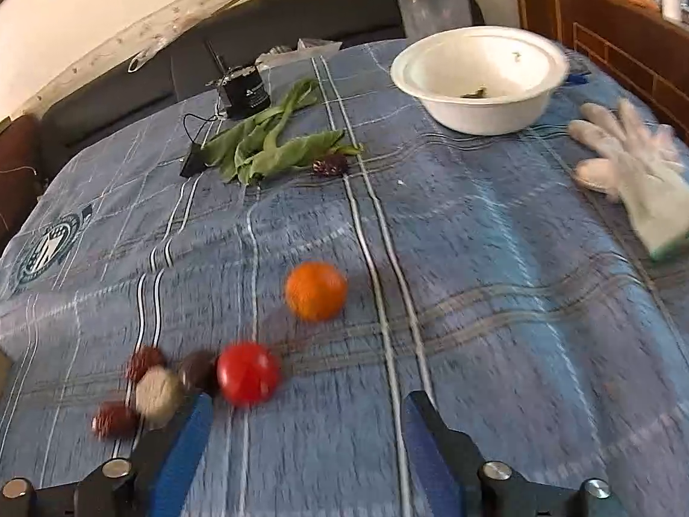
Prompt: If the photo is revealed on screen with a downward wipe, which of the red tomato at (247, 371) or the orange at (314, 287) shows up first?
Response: the orange

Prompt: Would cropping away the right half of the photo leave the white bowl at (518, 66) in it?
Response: no

